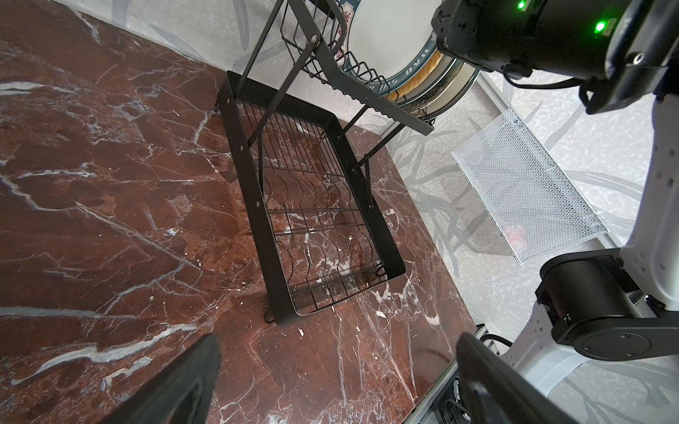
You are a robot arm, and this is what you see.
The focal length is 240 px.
Prompt: Tell me which way, left or right, the TCP should go for the dish rack at [329, 253].
Response: Left

Prompt: What forward advance puts the fingertips level with the dish rack at [329, 253]? In millimeters, please.
Response: Roughly 318 mm

